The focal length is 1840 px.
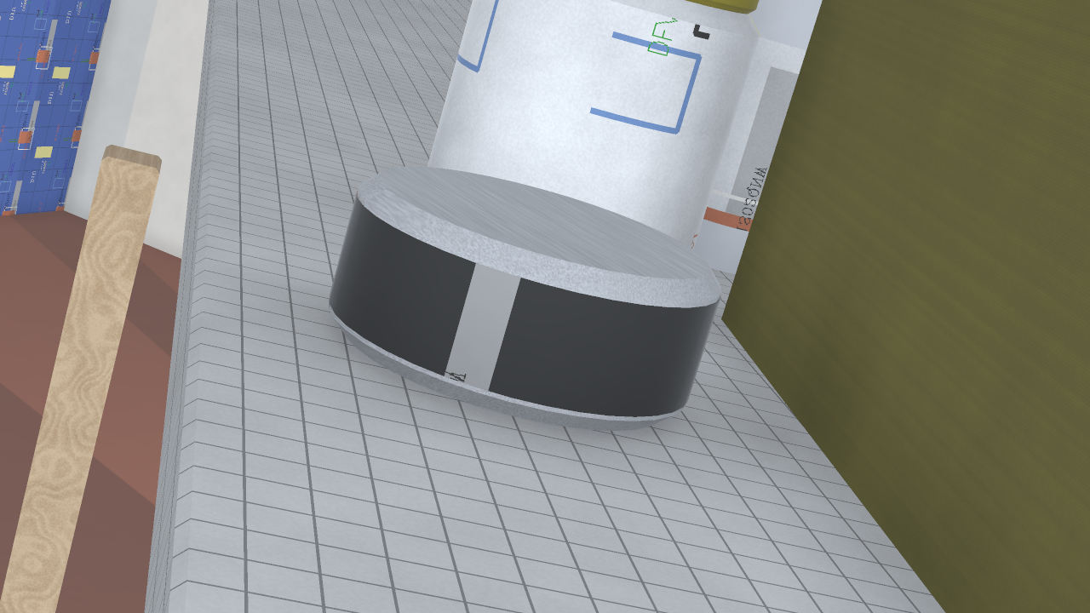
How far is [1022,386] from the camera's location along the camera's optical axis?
0.334 m

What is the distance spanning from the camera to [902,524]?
37.2 cm

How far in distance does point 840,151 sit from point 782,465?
9.8 cm

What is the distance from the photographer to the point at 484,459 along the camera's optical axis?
35.3 centimetres

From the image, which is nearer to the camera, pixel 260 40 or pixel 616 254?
pixel 616 254

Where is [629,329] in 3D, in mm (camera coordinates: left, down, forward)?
(-18, 5, 382)

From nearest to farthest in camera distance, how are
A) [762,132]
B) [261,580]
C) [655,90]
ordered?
[261,580], [655,90], [762,132]

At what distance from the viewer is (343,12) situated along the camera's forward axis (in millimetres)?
1032

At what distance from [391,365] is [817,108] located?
0.163m

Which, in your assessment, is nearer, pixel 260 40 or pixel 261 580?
pixel 261 580

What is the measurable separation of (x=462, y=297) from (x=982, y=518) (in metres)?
0.113

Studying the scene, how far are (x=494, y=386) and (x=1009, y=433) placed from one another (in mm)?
105

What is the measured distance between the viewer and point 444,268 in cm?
37.8

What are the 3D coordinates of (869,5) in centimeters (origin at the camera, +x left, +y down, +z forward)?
(-8.3, -7.7, 47.2)

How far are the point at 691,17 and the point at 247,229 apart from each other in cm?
13.5

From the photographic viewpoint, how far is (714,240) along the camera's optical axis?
603 mm

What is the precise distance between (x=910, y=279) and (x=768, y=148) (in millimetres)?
203

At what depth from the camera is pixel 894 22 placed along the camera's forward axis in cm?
44.9

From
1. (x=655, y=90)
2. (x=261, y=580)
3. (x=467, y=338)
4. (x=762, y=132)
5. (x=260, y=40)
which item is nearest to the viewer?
(x=261, y=580)

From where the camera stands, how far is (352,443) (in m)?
0.340

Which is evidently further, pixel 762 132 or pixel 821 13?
pixel 762 132

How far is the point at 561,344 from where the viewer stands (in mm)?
377

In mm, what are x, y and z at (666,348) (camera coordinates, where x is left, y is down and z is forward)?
(-26, 9, 390)
